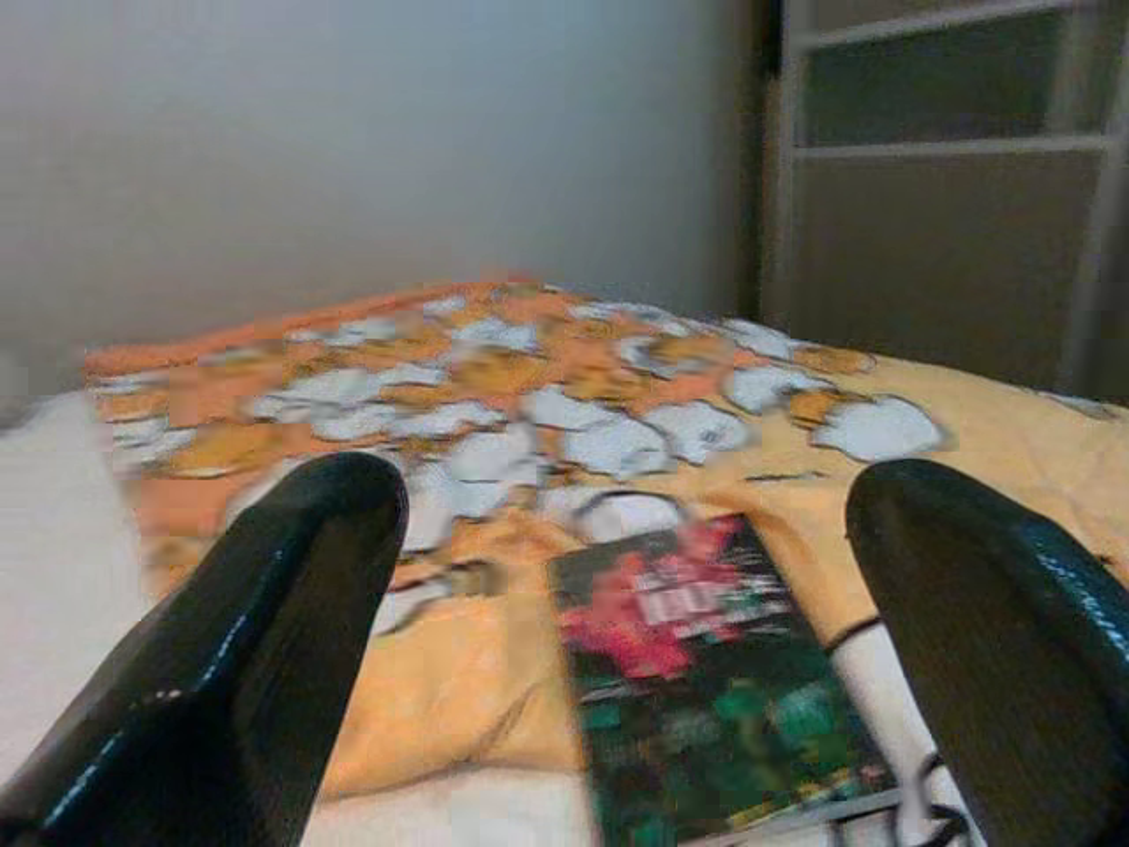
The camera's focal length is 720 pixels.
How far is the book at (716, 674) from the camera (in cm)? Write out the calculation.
Real span ≈ 13.6 cm
Edge pixels: (576, 712), (820, 646)
Span in pixels = √((820 - 576)² + (712 - 646)²) = 253 px
Distance from the camera = focal length · real span / span in pixels = 720 · 13.6 / 253 = 38.7 cm
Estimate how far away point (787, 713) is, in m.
0.36
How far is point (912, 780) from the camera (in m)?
0.32
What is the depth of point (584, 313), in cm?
111.6
